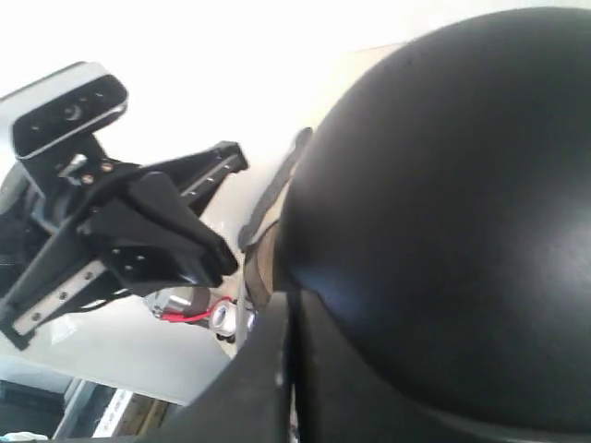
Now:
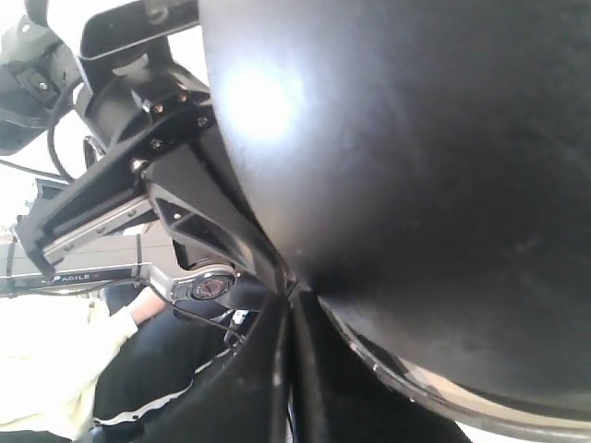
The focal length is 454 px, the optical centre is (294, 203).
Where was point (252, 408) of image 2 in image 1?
on the gripper
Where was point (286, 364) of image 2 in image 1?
on the gripper
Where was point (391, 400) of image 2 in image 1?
on the gripper
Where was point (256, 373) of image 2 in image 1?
on the gripper
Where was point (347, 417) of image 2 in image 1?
on the gripper
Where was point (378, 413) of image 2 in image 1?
on the gripper
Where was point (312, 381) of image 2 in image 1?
on the gripper
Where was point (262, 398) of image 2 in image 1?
on the gripper
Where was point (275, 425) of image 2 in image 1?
on the gripper
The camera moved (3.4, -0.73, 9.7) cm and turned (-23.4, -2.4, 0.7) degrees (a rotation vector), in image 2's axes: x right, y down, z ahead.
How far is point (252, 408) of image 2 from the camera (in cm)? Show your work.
In image 1: it moves with the camera, so can't triangulate
Depth ~ 6.8 cm
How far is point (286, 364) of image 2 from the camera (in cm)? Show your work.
In image 1: it moves with the camera, so can't triangulate
Depth ~ 8.6 cm
